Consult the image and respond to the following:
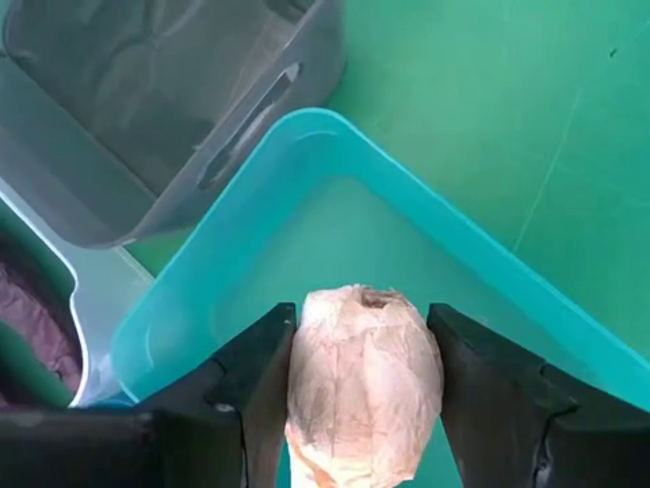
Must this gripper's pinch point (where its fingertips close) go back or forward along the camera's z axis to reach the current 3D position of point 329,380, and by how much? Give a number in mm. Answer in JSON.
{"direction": "back", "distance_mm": 25}

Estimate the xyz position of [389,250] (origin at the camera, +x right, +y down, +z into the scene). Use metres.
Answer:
(0.030, 0.003, 0.208)

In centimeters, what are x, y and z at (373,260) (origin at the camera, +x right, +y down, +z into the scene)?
(2.2, 0.8, 20.9)

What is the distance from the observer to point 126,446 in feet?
0.11

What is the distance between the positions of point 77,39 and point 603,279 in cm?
28.8

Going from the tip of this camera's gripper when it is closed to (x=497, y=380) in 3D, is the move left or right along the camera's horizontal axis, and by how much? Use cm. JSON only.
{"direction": "right", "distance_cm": 2.1}

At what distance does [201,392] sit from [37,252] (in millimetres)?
228

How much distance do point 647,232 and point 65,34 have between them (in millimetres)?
303

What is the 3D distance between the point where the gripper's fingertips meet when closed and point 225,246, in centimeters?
10.2

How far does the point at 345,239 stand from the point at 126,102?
5.42 inches

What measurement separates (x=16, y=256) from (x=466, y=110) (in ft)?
0.77

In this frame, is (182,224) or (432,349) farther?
(182,224)

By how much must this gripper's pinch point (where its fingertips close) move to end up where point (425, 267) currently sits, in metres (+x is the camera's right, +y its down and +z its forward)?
(0.041, -0.009, 0.096)

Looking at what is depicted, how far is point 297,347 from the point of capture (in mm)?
89

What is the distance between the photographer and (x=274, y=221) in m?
0.21

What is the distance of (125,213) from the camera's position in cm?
22.1

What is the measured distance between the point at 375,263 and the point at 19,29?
236 mm

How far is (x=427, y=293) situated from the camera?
0.20 metres

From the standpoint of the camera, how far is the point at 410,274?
20.6cm

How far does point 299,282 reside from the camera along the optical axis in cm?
21.4

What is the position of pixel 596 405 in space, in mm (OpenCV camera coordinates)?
(38, 23, 63)

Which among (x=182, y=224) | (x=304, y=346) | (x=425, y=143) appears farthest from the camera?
(x=425, y=143)

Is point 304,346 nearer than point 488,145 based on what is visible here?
Yes

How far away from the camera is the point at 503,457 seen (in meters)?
0.07

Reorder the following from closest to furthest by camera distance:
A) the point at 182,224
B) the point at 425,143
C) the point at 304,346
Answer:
the point at 304,346, the point at 182,224, the point at 425,143

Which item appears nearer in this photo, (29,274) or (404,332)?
(404,332)

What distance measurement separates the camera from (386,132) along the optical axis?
0.21m
